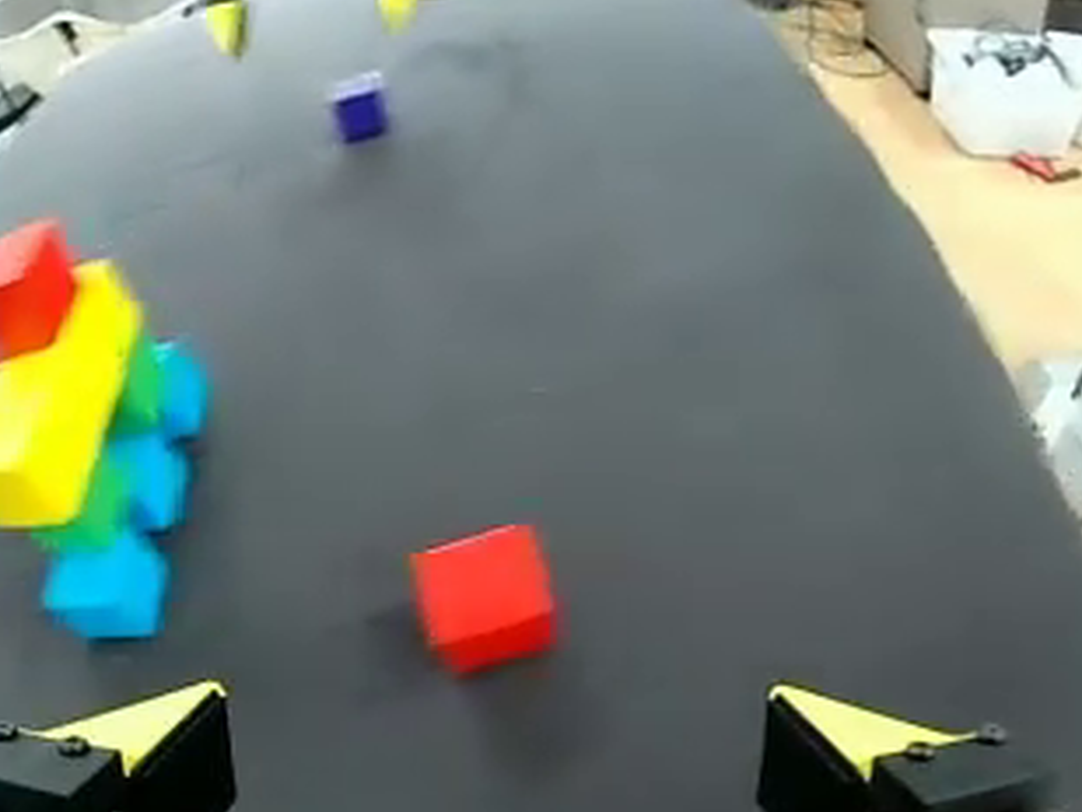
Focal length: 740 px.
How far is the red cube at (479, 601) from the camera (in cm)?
20.6
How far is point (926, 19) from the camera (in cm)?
144.4
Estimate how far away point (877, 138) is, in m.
1.558
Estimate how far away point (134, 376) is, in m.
0.248
